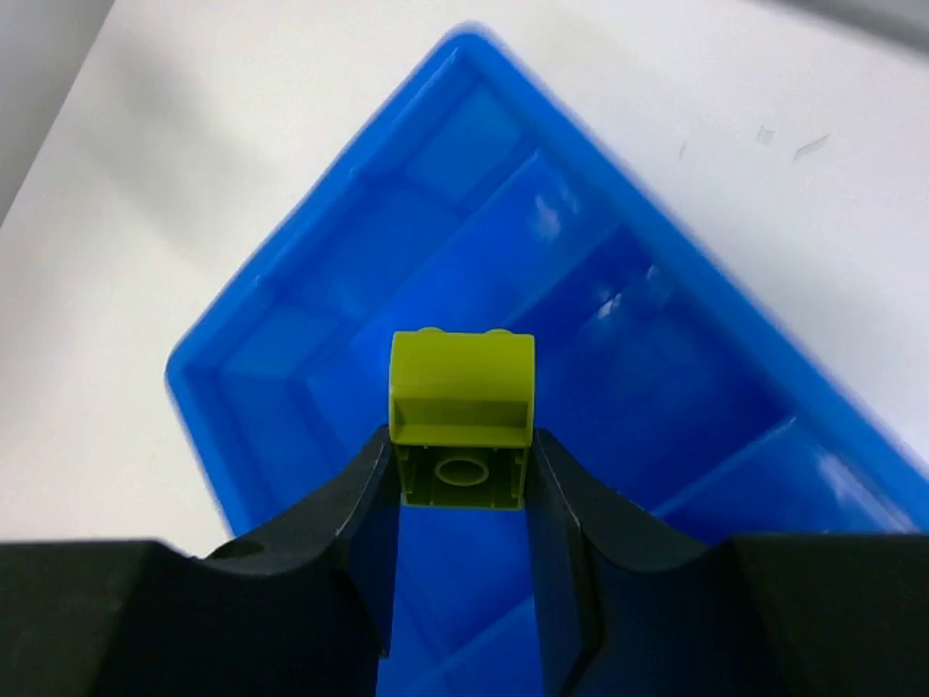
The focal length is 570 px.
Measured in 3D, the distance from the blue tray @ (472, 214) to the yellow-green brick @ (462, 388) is 181 millimetres.
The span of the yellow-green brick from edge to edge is 31 millimetres.
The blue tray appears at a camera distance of 283 millimetres.
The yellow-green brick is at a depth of 120 millimetres.
